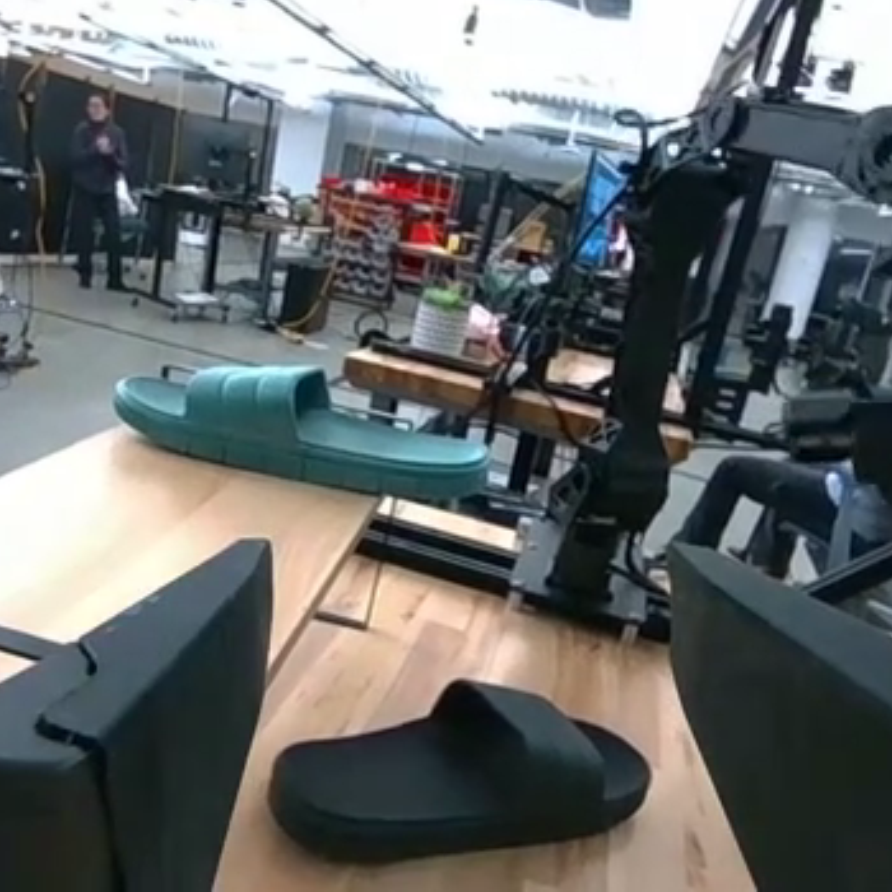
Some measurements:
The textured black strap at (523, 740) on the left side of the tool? No
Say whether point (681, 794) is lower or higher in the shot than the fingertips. Lower
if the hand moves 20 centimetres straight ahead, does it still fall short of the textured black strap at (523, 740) Yes
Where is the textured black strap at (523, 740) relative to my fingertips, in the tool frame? 5.6 centimetres to the right; 27.1 centimetres down; 29.3 centimetres forward
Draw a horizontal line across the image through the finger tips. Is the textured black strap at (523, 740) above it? No
